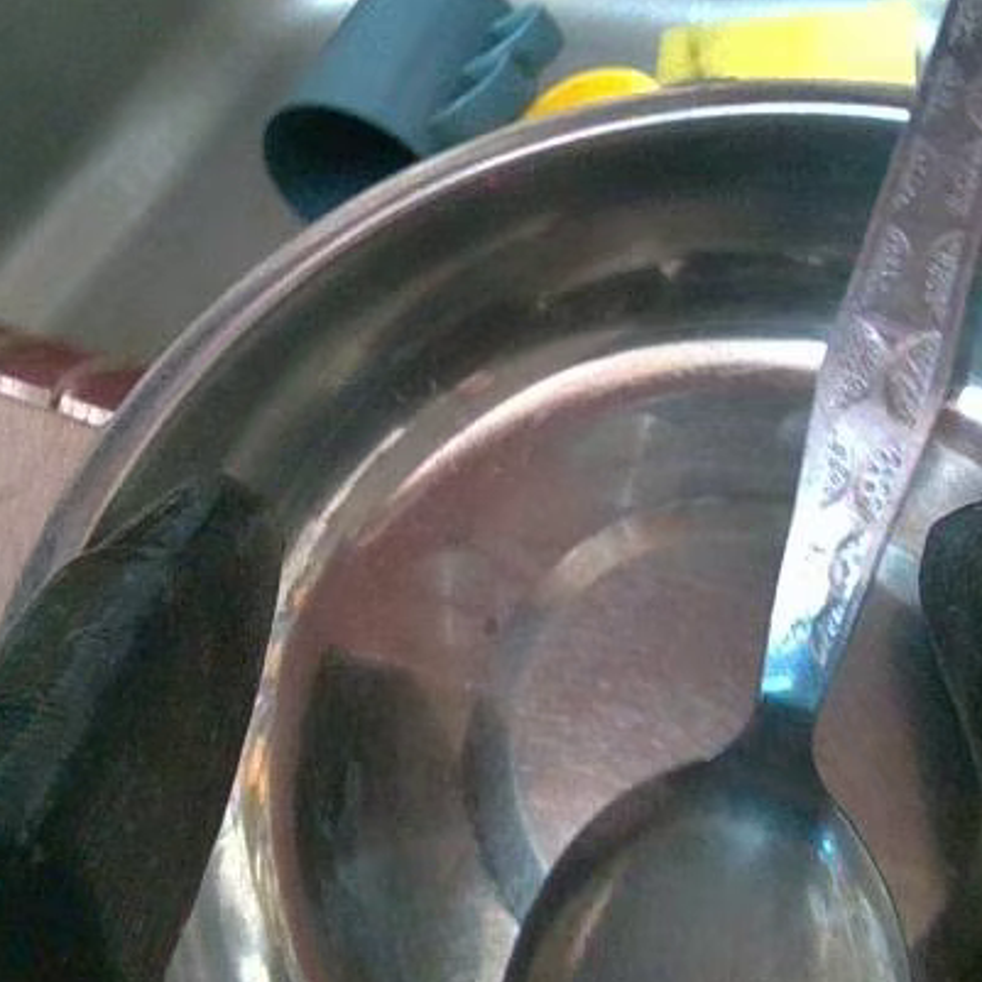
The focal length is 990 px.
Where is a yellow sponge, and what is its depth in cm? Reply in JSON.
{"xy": [865, 45], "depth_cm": 35.2}
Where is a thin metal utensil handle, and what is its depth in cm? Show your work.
Location: (882, 388)
Edges: (852, 282), (961, 317)
Span in pixels = √((961 − 852)² + (317 − 282)²) = 114 px
Real span ≈ 1.2 cm
Distance = focal length × real span ÷ span in pixels = 990 × 1.2 ÷ 114 = 10.4 cm
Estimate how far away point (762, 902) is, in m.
0.084
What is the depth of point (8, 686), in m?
0.063
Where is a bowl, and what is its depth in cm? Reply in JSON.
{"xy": [505, 395], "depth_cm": 14.7}
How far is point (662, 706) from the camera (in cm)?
12.2
